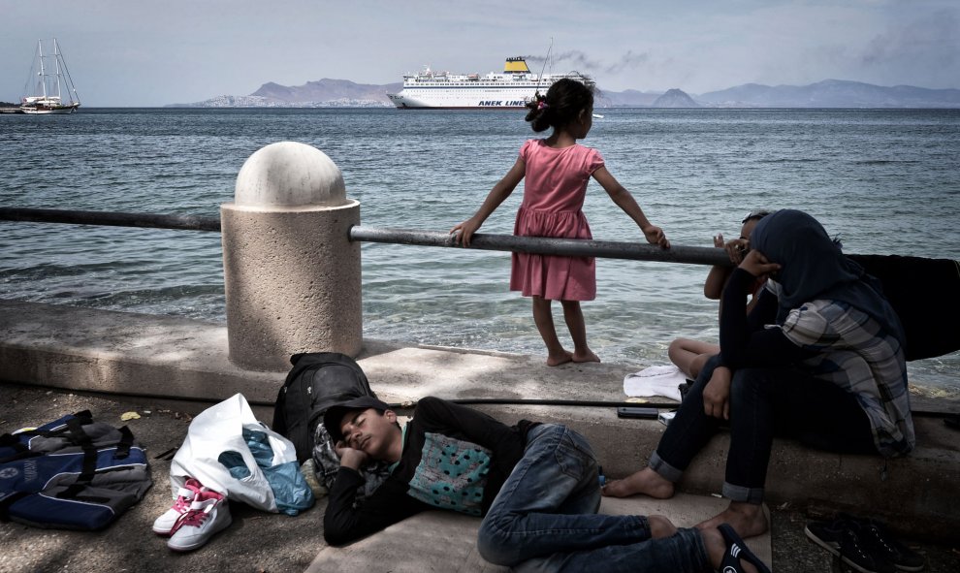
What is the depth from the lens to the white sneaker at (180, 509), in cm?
312.5
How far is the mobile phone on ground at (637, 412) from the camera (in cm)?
344.9
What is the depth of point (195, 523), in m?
3.06
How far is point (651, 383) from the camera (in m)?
3.74
